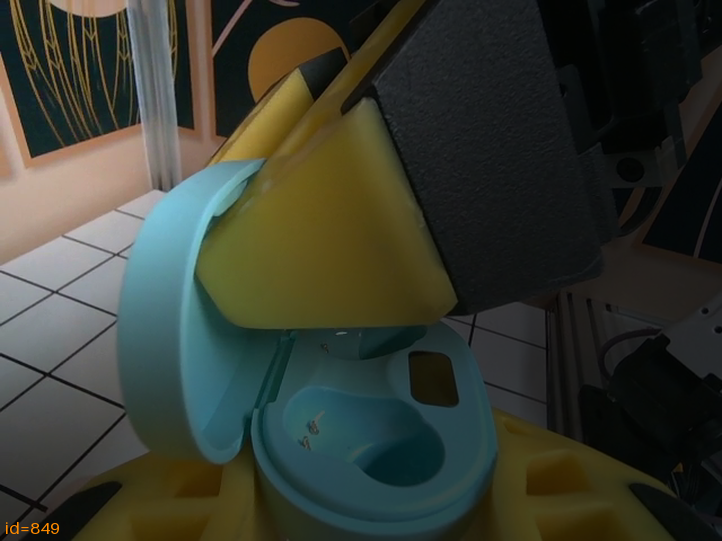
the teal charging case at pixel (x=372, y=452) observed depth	74 mm
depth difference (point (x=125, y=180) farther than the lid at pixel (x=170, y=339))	709 mm
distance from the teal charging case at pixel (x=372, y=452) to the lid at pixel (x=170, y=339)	39 mm
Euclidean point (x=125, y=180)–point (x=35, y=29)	256 mm
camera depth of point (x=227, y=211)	67 mm
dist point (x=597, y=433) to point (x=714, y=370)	157 mm
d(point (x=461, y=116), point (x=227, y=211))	37 mm
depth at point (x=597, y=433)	465 mm
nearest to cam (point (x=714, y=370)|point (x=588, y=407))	Point (x=714, y=370)
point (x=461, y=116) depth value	60 mm
